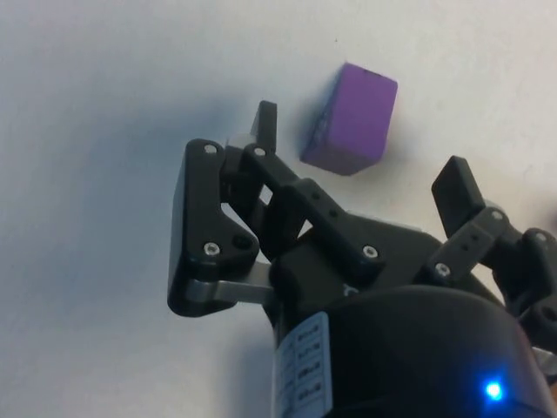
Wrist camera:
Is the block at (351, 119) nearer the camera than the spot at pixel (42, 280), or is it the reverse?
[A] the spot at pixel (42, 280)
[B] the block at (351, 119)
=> [B]
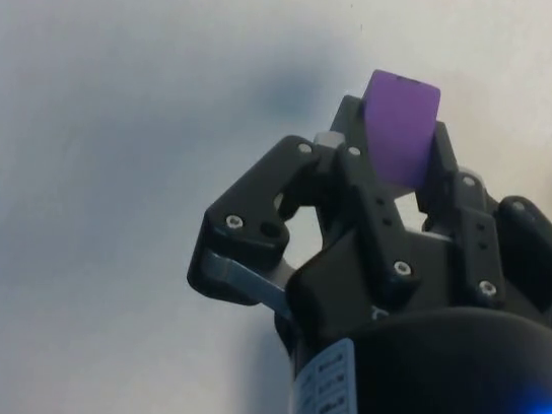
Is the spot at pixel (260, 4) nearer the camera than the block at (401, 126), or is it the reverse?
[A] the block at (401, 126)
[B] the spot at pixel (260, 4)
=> [A]
